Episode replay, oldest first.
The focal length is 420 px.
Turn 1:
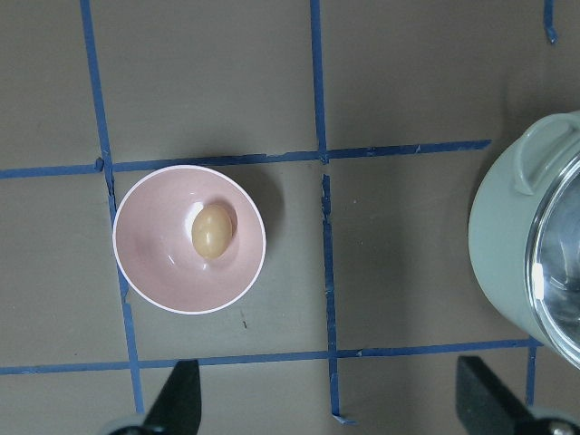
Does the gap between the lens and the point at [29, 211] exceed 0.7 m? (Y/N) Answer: N
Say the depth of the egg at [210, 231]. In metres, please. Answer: 0.437
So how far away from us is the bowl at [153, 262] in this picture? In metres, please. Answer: 0.449
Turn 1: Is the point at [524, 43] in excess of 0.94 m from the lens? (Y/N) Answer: N
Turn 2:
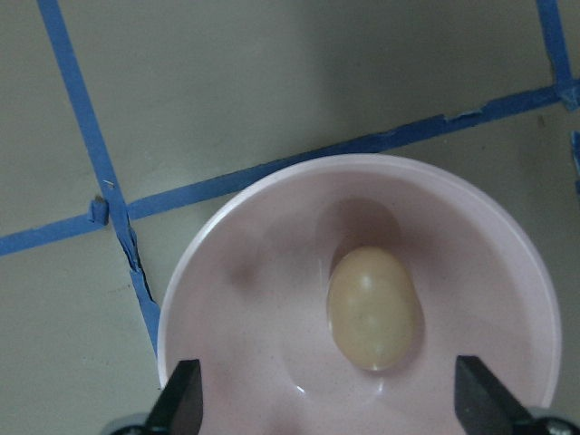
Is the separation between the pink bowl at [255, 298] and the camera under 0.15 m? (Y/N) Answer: N
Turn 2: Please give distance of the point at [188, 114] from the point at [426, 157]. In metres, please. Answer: 0.122
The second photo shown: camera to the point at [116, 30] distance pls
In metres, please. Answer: 0.206
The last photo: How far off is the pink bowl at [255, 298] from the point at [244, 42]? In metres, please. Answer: 0.126
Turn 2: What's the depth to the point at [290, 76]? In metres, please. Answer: 0.208
